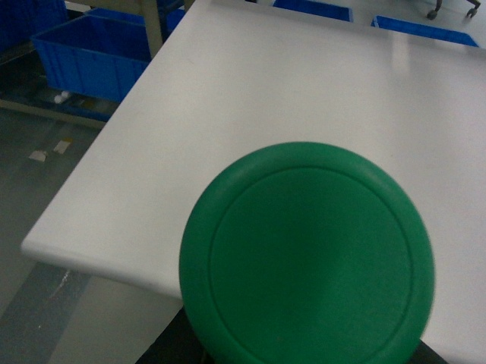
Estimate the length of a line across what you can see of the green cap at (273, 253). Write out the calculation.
Actual size ≈ 5.9 cm
Edge pixels: (180, 253), (432, 253)
Size in pixels = 432 − 180 = 252 px
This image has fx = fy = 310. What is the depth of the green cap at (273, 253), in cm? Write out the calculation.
Distance from the camera = focal length × actual size ÷ size in pixels = 310 × 5.9 ÷ 252 = 7.3 cm
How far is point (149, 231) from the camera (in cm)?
26.8
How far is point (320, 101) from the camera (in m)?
0.40
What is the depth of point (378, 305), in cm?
6.7
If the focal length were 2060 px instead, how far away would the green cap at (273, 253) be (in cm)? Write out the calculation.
Distance from the camera = focal length × actual size ÷ size in pixels = 2060 × 5.9 ÷ 252 = 48.2 cm
